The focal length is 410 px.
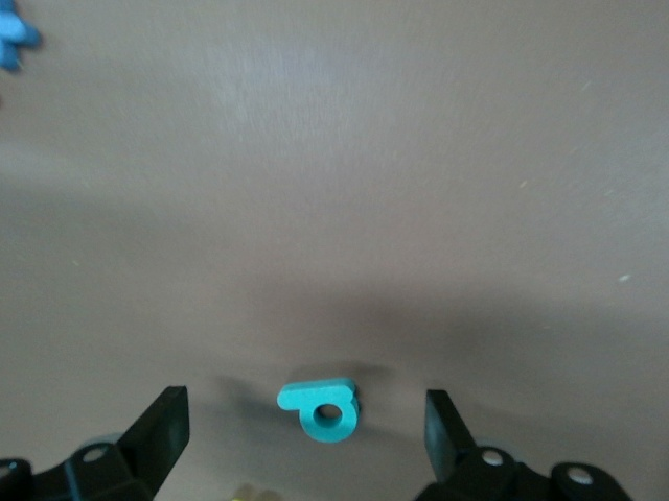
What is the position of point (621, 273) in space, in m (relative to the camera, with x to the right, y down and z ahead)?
(0.110, 0.008, 0.155)

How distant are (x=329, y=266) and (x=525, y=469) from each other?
0.313 feet

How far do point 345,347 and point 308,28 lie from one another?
0.129 meters

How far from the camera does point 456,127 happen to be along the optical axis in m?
0.156

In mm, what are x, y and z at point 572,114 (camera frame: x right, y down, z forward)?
(89, -52, 152)

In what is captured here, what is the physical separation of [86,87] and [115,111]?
0.64 inches

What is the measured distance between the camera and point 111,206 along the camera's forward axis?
17.3 centimetres

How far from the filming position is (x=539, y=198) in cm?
15.6

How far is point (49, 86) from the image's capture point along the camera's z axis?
0.560ft

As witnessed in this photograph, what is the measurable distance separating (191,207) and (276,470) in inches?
4.76

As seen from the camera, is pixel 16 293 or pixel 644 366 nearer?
pixel 644 366

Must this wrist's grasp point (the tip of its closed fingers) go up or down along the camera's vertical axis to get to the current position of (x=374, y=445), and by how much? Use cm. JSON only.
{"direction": "down", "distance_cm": 2.3}

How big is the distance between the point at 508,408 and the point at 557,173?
0.096 m

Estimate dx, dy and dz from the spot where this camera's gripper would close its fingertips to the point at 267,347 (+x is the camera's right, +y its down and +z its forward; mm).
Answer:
(-19, -19, 9)

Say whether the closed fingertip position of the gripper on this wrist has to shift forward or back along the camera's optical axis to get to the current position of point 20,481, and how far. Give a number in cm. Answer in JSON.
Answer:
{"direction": "back", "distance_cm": 6.7}

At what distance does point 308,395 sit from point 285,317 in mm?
33

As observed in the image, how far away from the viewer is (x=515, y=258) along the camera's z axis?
0.521 feet

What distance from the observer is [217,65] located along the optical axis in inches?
6.42

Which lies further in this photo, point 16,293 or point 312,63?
point 16,293

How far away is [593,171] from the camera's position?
15.3 cm

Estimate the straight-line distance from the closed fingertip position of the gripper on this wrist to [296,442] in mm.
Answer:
27

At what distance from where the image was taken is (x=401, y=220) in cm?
16.2

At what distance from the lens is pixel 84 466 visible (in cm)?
10.1

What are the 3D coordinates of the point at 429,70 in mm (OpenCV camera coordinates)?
(35, -70, 155)
